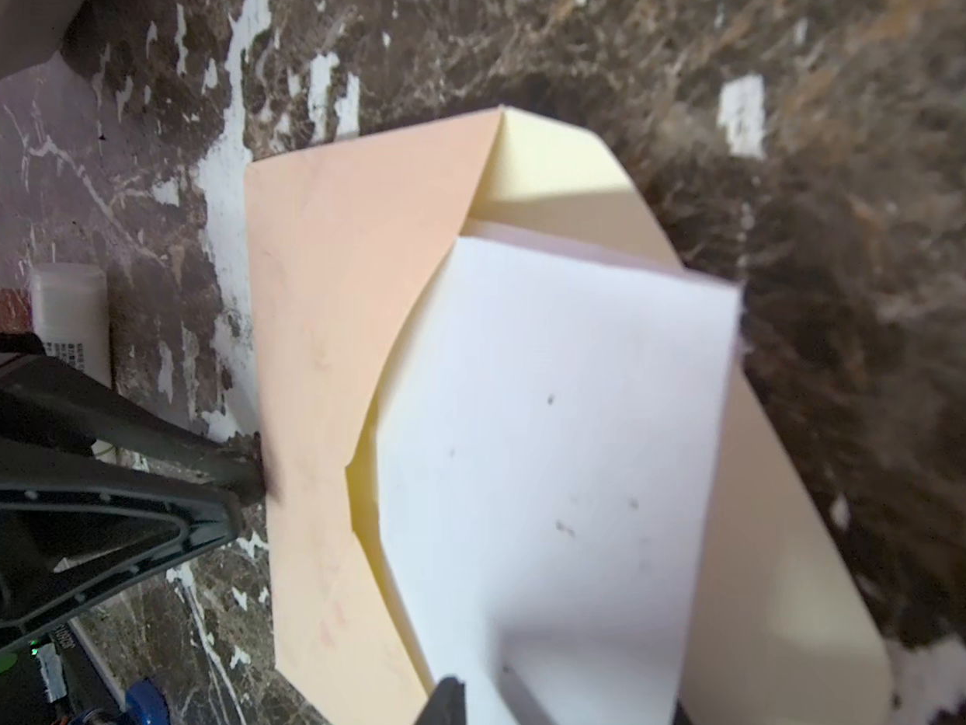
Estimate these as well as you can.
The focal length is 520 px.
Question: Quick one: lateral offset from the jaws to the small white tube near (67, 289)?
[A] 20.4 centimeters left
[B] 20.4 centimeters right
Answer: A

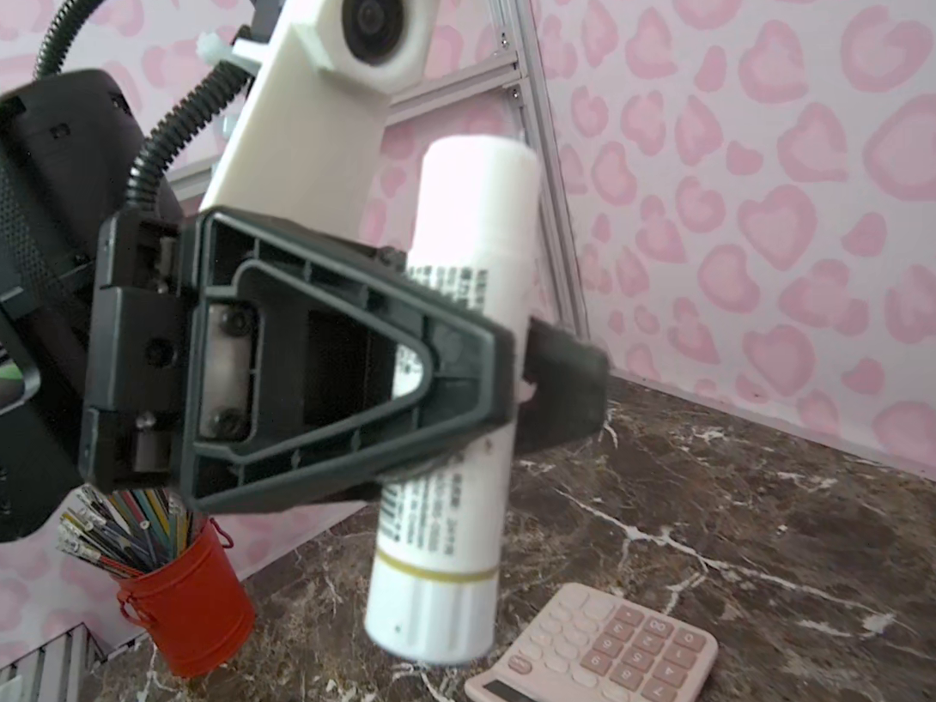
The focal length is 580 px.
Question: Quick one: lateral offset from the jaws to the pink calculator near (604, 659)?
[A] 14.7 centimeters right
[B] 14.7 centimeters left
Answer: A

